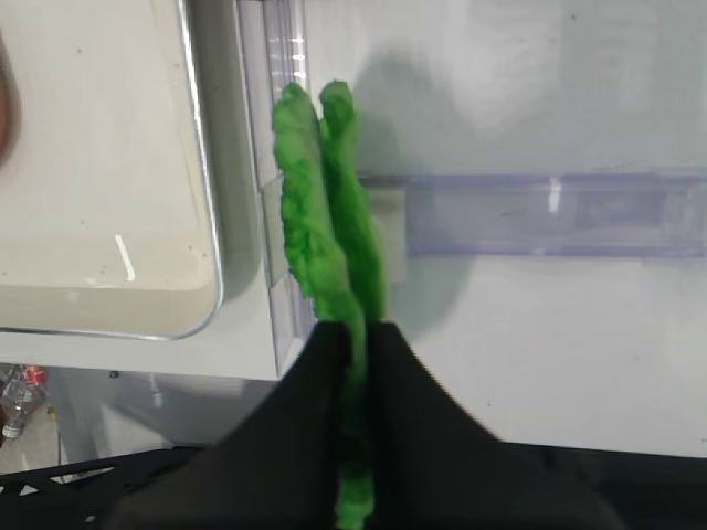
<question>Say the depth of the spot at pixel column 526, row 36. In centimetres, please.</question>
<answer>19.0 centimetres</answer>
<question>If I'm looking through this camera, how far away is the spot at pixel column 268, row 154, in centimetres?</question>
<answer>22.0 centimetres</answer>
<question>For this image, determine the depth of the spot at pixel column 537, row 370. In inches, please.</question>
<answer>9.5 inches</answer>
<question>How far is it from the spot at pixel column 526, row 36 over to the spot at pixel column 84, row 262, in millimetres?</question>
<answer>210 millimetres</answer>
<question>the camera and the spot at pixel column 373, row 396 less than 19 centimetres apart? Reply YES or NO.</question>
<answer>YES</answer>
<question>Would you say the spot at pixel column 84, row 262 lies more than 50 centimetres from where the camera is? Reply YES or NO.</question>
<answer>NO</answer>
